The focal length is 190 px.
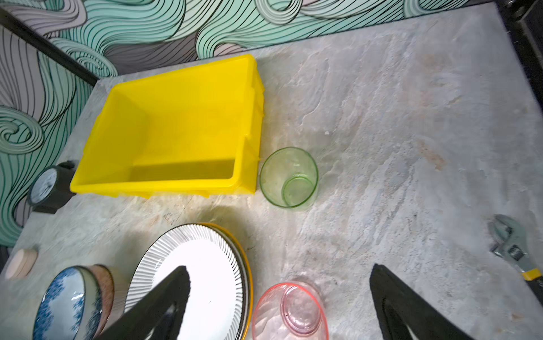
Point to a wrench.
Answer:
(513, 248)

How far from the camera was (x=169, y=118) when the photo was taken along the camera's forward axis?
0.50 metres

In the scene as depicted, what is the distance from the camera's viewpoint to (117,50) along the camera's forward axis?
23.48 inches

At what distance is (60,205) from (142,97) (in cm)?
34.9

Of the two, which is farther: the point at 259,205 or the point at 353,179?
the point at 259,205

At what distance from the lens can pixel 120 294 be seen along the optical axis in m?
0.32

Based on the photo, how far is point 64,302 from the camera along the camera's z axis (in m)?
0.32

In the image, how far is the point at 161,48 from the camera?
22.37 inches

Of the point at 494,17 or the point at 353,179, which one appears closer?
the point at 353,179

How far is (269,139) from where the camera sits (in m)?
0.40

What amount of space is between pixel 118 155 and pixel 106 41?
381 millimetres

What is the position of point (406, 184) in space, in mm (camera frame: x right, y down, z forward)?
(201, 25, 302)

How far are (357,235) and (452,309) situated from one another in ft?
0.43

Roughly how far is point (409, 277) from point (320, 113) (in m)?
0.29

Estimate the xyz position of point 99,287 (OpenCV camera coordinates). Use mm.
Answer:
(-278, 174, 295)

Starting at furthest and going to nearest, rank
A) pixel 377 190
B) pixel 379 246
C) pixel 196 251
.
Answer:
pixel 196 251, pixel 377 190, pixel 379 246

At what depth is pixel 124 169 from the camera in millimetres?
453

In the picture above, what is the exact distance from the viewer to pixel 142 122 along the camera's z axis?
1.644 feet
